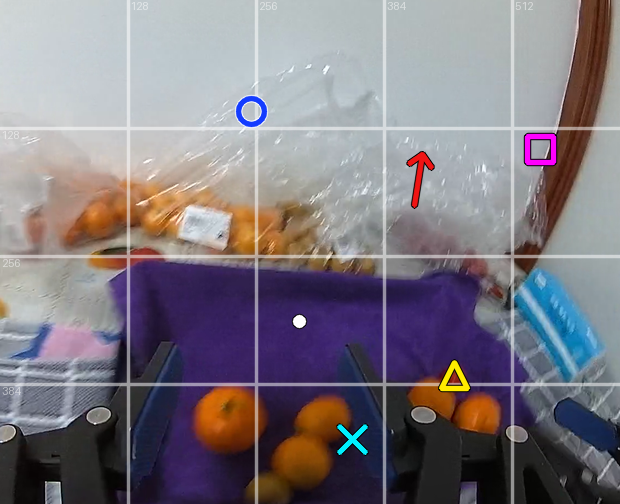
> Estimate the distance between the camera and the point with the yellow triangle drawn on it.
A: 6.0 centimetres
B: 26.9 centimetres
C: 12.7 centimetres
B
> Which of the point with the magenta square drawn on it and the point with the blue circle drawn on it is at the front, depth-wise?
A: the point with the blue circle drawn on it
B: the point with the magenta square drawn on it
A
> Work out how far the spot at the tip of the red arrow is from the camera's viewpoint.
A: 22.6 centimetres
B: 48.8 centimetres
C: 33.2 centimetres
C
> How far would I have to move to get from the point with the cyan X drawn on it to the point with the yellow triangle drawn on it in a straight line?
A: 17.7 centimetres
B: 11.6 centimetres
B
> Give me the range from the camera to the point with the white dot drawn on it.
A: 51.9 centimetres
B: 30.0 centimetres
B
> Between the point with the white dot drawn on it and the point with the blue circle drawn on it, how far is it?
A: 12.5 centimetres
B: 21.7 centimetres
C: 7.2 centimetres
B
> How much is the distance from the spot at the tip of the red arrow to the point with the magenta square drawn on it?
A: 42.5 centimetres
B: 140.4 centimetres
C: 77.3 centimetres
A
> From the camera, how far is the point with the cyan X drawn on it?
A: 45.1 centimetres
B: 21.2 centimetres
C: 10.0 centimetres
B
